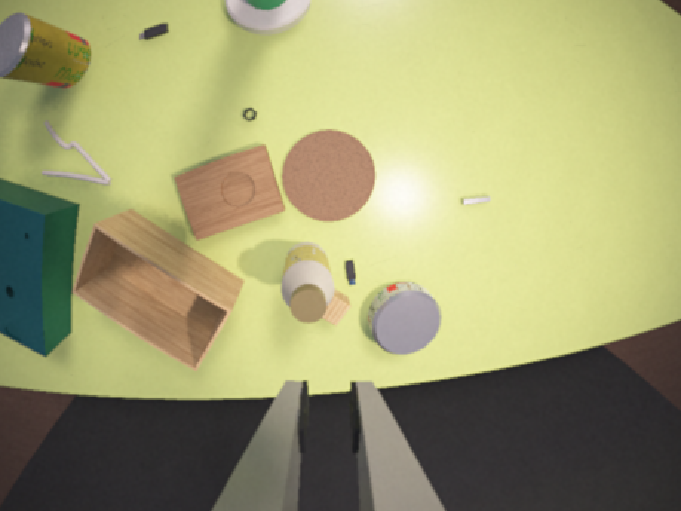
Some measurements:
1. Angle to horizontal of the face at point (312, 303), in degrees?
0 deg
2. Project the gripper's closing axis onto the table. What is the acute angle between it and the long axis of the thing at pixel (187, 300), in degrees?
35 deg
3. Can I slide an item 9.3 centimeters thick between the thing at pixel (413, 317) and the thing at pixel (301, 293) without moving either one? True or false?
false
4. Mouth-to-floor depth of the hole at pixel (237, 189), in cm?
0.5 centimeters
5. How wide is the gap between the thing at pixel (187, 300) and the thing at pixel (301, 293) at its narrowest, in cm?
5.0 centimeters
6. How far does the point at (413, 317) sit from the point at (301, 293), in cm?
16.3 centimeters
